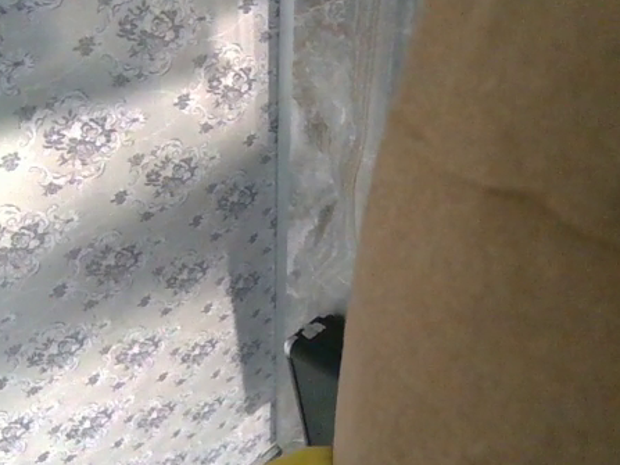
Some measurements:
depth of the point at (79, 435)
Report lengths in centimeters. Estimated at 51.9 cm.
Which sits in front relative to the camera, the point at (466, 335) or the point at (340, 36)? The point at (466, 335), by the look of it.
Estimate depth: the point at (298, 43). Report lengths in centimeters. 41.9 cm or so.
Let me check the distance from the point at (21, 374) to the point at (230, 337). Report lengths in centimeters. About 24.1 cm apart.
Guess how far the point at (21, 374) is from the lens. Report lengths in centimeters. Estimated at 43.2 cm.
